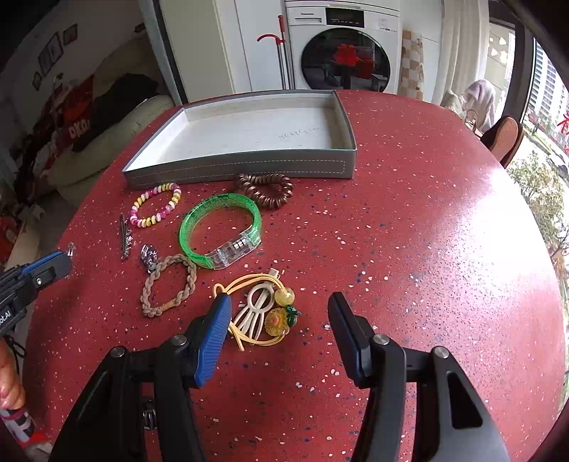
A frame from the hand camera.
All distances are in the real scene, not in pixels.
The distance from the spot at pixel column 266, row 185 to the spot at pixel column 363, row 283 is 137mm.
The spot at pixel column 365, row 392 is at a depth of 108mm.
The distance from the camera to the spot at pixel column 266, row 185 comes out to 222mm.
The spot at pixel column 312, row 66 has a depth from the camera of 896mm.
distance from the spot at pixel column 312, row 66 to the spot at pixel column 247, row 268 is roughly 1234mm
